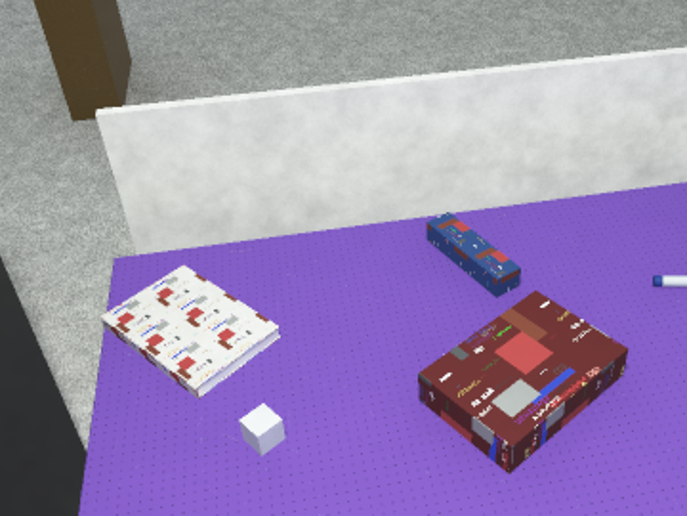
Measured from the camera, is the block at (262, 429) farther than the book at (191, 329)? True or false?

False.

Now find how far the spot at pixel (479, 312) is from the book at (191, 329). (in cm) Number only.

39.3

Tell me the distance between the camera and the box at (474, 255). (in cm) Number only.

115.7

